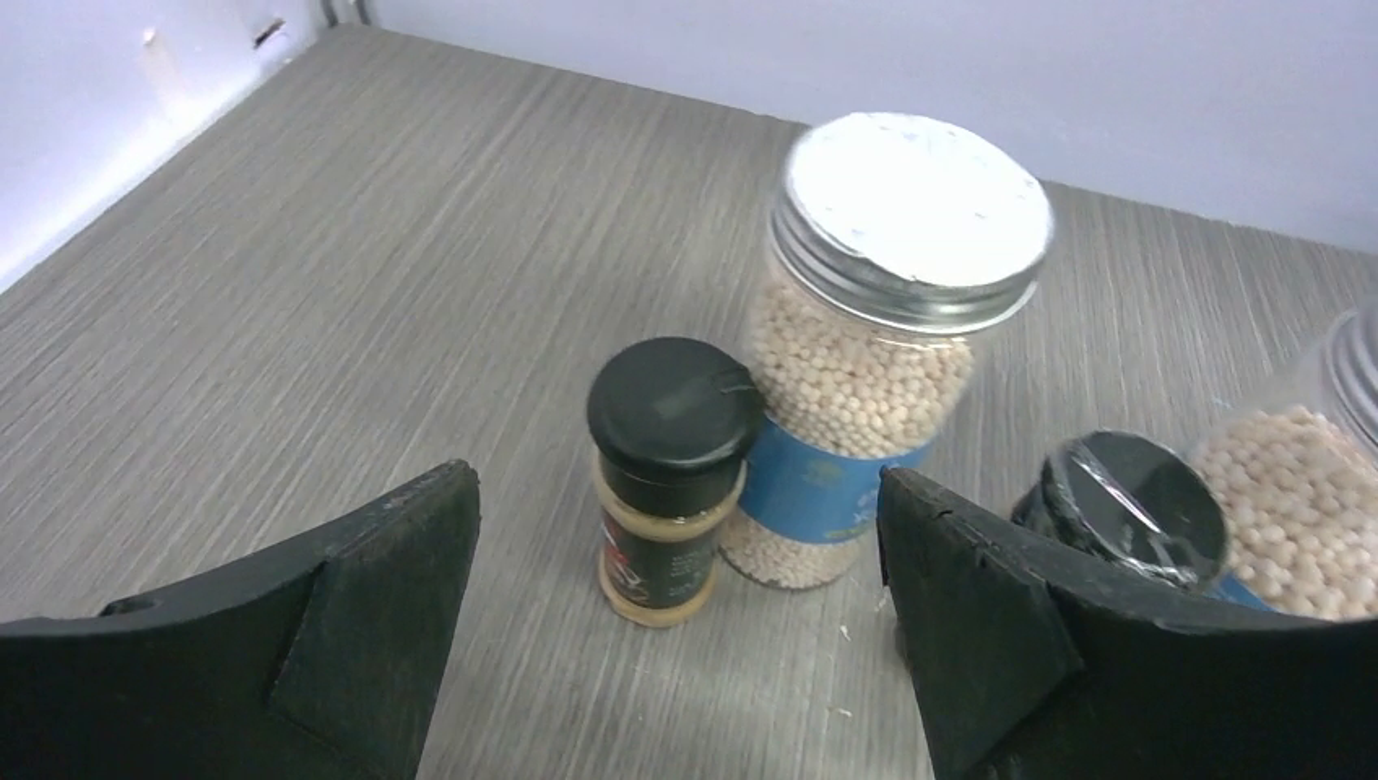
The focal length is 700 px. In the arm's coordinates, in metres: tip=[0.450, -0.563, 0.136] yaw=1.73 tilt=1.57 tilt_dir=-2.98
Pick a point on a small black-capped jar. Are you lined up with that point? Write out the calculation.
Small black-capped jar: pixel (676, 407)
Going straight down, the gripper lands at: (675, 495)
Offset right in the picture ≈ 0.000 m
Offset up in the picture ≈ 0.019 m
Picture right, in the arm's axes = (cos(yaw), sin(yaw)) = (cos(1.73), sin(1.73)) = (-0.159, 0.987)
Picture up, in the arm's axes = (-sin(yaw), cos(yaw)) = (-0.987, -0.159)
Move = offset right × picture right + offset up × picture up = 0.000 × (-0.159, 0.987) + 0.019 × (-0.987, -0.159) = (-0.019, -0.003) m
Goal = tip + move = (0.450, -0.563) + (-0.019, -0.003) = (0.431, -0.566) m
Distance to move = √((-0.019)² + (-0.003)²) = 0.019 m
Lined up (within 0.02 m)? 0.019 < 0.02, so yes
